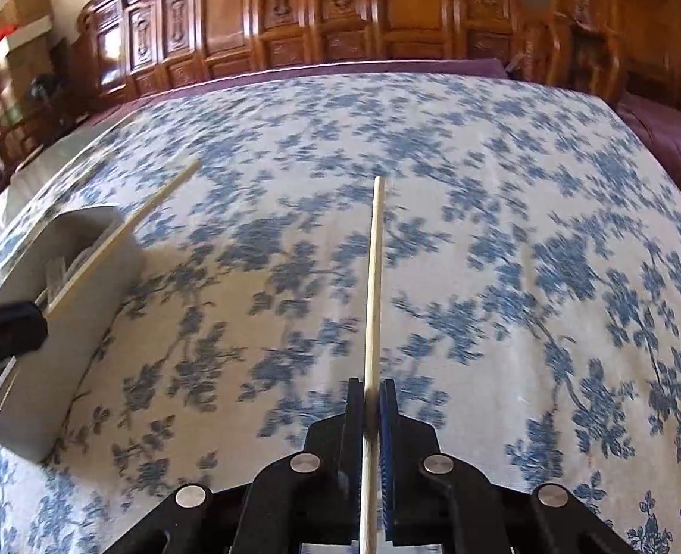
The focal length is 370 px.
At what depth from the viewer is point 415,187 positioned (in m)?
0.306

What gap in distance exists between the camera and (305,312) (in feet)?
0.745

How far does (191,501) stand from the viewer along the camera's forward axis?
0.204ft

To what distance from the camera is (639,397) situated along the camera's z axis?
148 mm

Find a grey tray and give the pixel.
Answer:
(93, 281)

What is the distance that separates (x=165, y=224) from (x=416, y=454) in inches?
12.70

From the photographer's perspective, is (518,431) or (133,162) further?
(133,162)

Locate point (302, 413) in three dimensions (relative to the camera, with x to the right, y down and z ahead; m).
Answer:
(-0.020, 0.070, 0.180)

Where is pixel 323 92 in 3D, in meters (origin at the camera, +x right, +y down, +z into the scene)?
(-0.031, -0.292, 0.529)

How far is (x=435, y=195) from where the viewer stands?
29.5 centimetres

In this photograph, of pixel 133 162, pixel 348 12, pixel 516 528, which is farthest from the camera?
pixel 348 12

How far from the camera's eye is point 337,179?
1.085 ft

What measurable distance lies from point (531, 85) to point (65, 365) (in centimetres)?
71.7

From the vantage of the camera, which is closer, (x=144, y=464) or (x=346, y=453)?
(x=346, y=453)

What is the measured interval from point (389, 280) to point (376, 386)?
12.2 centimetres

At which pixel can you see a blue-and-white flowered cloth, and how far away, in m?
(552, 269), 0.223 m

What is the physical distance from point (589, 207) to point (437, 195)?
140 millimetres

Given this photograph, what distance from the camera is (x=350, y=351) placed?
0.663 ft

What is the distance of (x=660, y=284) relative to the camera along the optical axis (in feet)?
0.649
